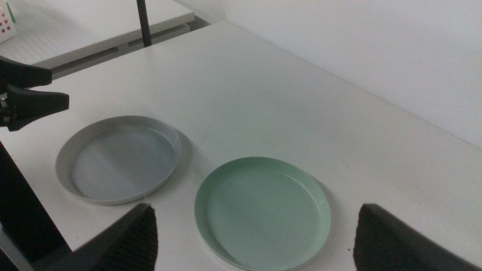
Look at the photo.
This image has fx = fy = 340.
[INFO] gripper lateral delta to the mint green bowl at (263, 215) (centimetres): right 2.6
[INFO] the mint green bowl along-axis distance ahead of gripper (centimetres): 29.6
